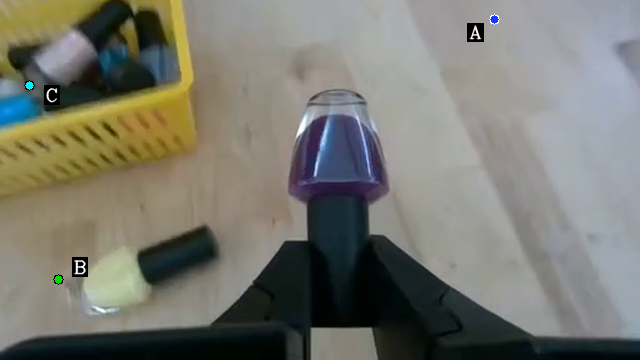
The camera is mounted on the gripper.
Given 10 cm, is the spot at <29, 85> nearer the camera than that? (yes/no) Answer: no
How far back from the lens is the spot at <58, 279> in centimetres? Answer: 17.5 cm
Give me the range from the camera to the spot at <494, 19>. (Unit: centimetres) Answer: 23.1 cm
